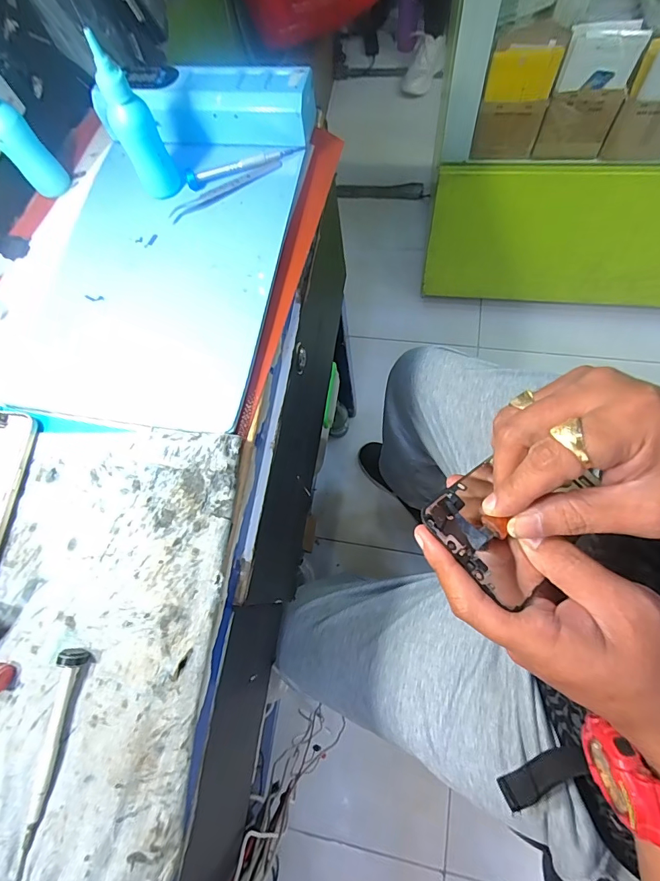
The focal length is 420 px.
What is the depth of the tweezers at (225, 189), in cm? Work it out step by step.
Opposite edges: (170, 218), (279, 162)
Real span across the line of sight ≈ 11.5 cm
Span in pixels = √((279 - 170)² + (218 - 162)²) = 123 px
Depth = focal length · real span / span in pixels = 420 · 11.5 / 123 = 39.3 cm
